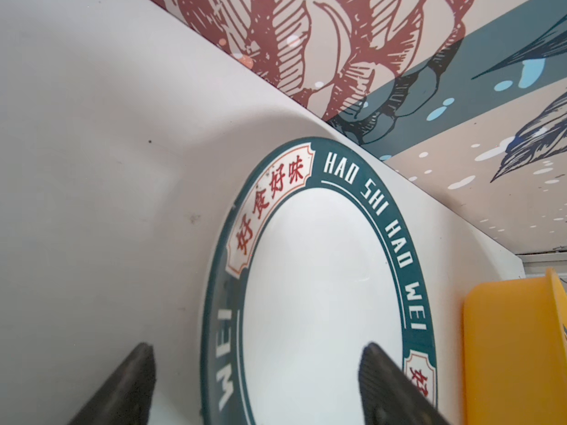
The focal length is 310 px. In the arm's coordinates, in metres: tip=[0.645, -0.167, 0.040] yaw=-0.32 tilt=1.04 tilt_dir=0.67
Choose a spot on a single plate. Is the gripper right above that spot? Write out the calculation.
Single plate: pixel (316, 276)
Spot straight below the gripper: (226, 355)
Offset right in the picture ~ 0.062 m
Offset up in the picture ~ 0.027 m
Picture right, in the arm's axes = (cos(yaw), sin(yaw)) = (cos(-0.32), sin(-0.32)) = (0.949, -0.315)
Picture up, in the arm's axes = (-sin(yaw), cos(yaw)) = (0.315, 0.949)
Move = offset right * picture right + offset up * picture up = 0.062 * (0.949, -0.315) + 0.027 * (0.315, 0.949) = (0.067, 0.006) m
Goal = tip + move = (0.645, -0.167) + (0.067, 0.006) = (0.712, -0.161) m
Length of the move = sqrt(0.067**2 + 0.006**2) = 0.067 m
Lined up (within 0.02 m)? 0.067 >= 0.02, so no
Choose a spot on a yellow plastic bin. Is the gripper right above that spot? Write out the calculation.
Yellow plastic bin: pixel (505, 366)
Spot straight below the gripper: (226, 355)
Offset right in the picture ~ 0.255 m
Offset up in the picture ~ -0.031 m
Picture right, in the arm's axes = (cos(yaw), sin(yaw)) = (cos(-0.32), sin(-0.32)) = (0.949, -0.315)
Picture up, in the arm's axes = (-sin(yaw), cos(yaw)) = (0.315, 0.949)
Move = offset right * picture right + offset up * picture up = 0.255 * (0.949, -0.315) + (-0.031) * (0.315, 0.949) = (0.232, -0.110) m
Goal = tip + move = (0.645, -0.167) + (0.232, -0.110) = (0.877, -0.277) m
Length of the move = sqrt(0.232**2 + (-0.110)**2) = 0.257 m
Lined up (within 0.02 m)? 0.257 >= 0.02, so no
